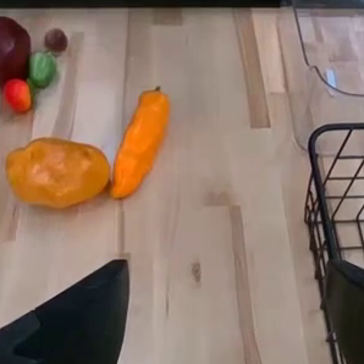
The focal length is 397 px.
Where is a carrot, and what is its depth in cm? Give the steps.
Position in the image: (140, 141)
Edge pixels: (122, 137), (157, 151)
Size in pixels = √((157 − 122)² + (151 − 137)²) = 38 px
Real size ≈ 3.8 cm
Distance from the camera = focal length × real size ÷ size in pixels = 397 × 3.8 ÷ 38 = 39.7 cm
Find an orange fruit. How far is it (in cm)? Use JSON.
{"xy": [56, 171], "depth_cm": 35.1}
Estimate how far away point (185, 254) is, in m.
0.377
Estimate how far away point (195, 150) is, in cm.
43.0
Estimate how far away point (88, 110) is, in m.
0.447
